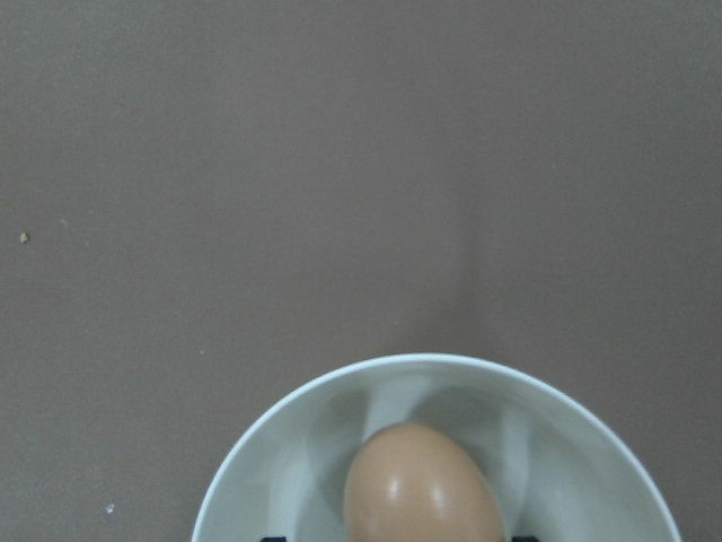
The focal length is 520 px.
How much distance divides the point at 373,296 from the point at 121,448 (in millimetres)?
106

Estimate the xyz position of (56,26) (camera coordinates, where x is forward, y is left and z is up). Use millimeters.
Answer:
(195, 114, 92)

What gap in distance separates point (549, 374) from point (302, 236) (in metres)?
0.095

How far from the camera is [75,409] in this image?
0.190 m

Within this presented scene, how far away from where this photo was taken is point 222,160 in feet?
0.611

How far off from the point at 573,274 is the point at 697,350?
1.78 inches

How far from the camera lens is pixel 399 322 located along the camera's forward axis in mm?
178

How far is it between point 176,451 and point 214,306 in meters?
0.053

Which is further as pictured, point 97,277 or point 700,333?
point 97,277

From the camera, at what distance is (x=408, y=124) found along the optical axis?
0.588ft

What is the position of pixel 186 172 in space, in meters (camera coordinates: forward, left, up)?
(0.188, 0.062, 0.036)

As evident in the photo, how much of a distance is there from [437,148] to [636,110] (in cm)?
6.6

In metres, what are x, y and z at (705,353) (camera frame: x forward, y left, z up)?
(0.167, -0.110, -0.025)

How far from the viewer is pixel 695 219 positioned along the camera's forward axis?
16.8 centimetres

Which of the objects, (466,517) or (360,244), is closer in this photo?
(466,517)

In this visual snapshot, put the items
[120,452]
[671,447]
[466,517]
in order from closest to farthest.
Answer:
[466,517] < [671,447] < [120,452]

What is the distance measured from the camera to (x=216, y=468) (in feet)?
0.602

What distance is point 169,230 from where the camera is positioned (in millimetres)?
188

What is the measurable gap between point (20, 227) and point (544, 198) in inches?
7.41

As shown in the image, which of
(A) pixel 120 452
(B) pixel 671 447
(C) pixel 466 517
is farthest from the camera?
(A) pixel 120 452

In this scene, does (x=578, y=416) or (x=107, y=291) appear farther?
(x=107, y=291)

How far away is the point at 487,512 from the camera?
140mm

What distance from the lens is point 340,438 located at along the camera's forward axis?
0.171 m
